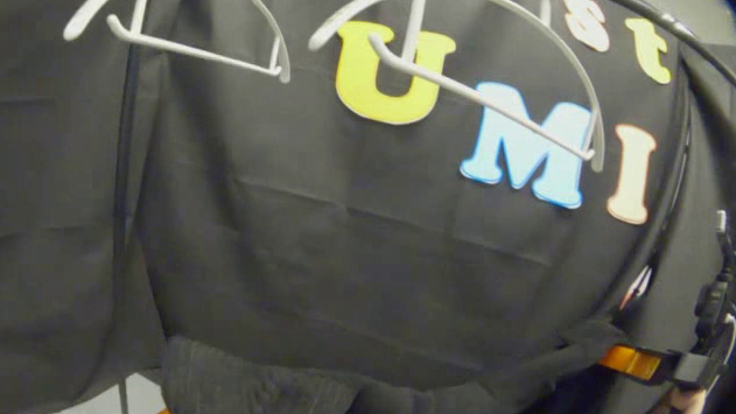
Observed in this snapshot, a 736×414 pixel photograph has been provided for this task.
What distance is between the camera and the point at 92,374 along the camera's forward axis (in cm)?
85.5

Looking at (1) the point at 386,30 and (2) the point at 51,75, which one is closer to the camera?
(2) the point at 51,75

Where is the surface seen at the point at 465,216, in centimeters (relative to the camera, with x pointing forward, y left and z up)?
(91.1, -24.9, -2.5)

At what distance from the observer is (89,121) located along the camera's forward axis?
69.0 cm

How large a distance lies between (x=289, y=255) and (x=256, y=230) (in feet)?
0.407

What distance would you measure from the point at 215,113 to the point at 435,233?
27.06 inches

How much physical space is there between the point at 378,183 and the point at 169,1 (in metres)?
0.853

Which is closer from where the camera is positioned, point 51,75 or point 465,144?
point 51,75

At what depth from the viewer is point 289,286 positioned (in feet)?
3.286

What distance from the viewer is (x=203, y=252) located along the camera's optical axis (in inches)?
39.46

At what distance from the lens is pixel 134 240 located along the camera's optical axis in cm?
96.2

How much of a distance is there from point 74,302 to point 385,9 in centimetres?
129.5

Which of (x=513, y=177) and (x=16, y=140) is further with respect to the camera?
(x=513, y=177)

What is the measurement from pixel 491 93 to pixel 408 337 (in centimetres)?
74.2

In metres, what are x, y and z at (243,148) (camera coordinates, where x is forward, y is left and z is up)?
(0.947, 0.329, 0.180)

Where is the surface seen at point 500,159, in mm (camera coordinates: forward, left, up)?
(916, -353, 131)

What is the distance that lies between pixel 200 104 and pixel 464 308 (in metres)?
0.941

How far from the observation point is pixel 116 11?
0.663m

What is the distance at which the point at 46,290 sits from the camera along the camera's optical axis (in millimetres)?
664

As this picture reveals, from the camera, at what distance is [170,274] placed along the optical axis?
1.027m

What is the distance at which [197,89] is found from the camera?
911 mm
